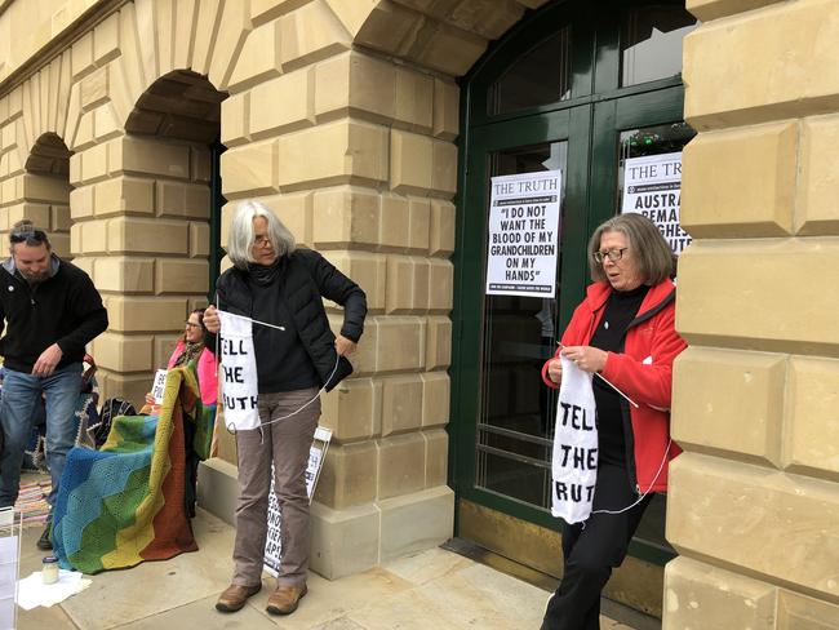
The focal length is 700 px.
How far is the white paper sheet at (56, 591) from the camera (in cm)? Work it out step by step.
Endpoints: (17, 592), (92, 582)
Real size ≈ 41.6 cm
Size in the image = sqrt((92 - 17)^2 + (592 - 582)^2) = 76 px
Distance from the camera = focal length * real size / size in the image = 700 * 41.6 / 76 = 383.2 cm
